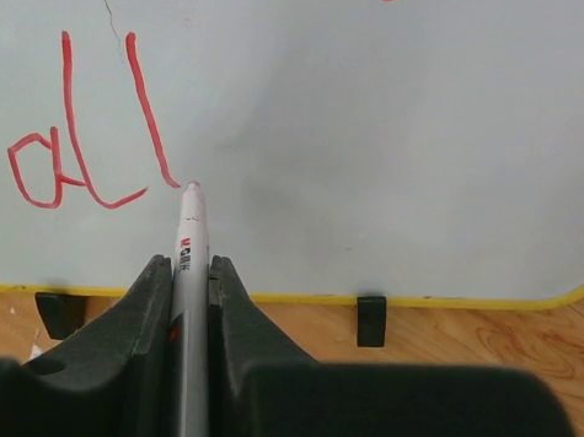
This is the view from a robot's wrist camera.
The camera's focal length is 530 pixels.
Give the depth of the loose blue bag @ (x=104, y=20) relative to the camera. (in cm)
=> I don't see the loose blue bag anywhere in the frame.
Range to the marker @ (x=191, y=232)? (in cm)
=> About 15.3 centimetres.
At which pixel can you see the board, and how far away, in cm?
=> (x=387, y=119), 19.5 centimetres
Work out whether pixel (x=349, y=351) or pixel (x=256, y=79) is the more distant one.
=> Pixel (x=349, y=351).
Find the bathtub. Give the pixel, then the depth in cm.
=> I don't see the bathtub anywhere in the frame.
